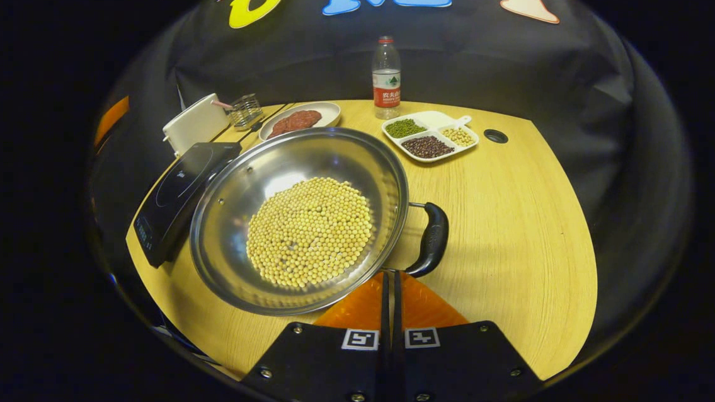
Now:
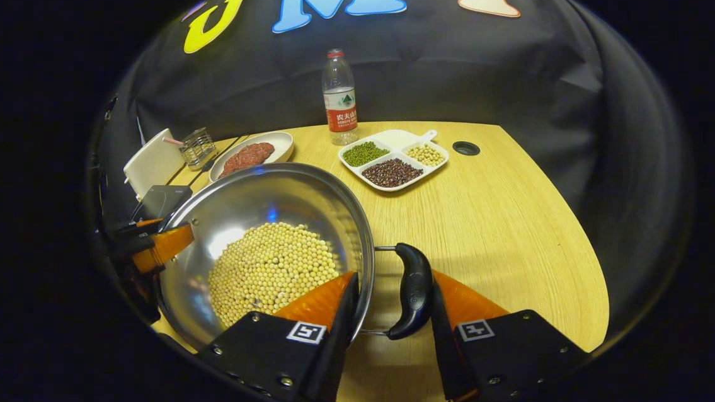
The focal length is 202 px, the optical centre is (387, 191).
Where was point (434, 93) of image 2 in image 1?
[473, 83]
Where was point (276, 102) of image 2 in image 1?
[324, 76]
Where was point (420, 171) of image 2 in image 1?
[452, 148]
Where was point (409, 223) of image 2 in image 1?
[437, 190]
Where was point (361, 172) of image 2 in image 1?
[400, 143]
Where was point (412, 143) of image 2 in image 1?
[448, 124]
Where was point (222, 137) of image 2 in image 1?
[269, 103]
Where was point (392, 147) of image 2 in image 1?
[430, 126]
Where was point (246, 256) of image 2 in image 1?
[292, 203]
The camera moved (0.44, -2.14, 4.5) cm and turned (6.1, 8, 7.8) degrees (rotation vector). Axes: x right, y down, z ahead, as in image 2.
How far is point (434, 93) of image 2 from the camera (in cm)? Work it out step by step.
Match in image 1: (473, 83)
Lens distortion: too large to triangulate
Depth ~ 43.2 cm
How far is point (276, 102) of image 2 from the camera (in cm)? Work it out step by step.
Match in image 1: (324, 76)
Lens distortion: too large to triangulate
Depth ~ 45.4 cm
